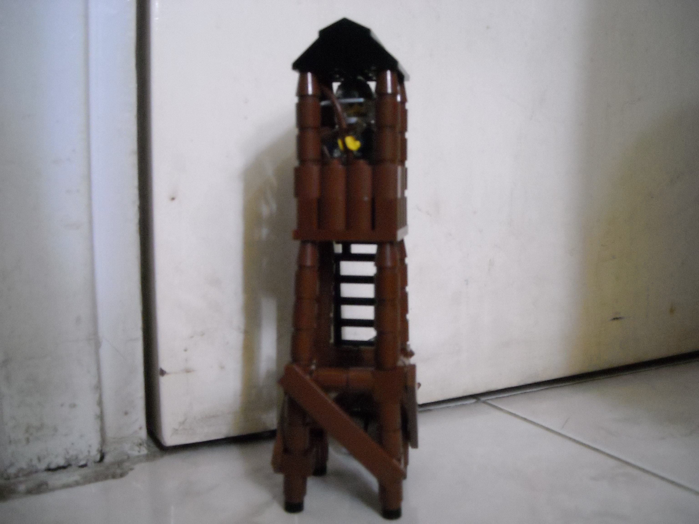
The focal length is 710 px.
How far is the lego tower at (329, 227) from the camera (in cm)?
23.0
